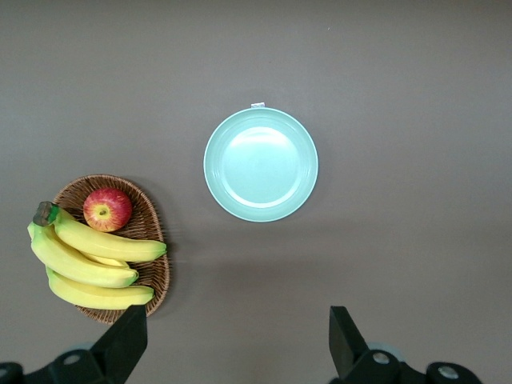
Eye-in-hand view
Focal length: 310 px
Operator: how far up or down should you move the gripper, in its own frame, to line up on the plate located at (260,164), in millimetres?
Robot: up 83
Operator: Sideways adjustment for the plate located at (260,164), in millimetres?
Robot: right 13
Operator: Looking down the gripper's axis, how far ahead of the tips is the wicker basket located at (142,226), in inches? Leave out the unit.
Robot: 15.5
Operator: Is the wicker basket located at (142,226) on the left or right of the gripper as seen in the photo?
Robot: left
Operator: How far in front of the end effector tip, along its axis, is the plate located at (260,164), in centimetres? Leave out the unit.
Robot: 39.4
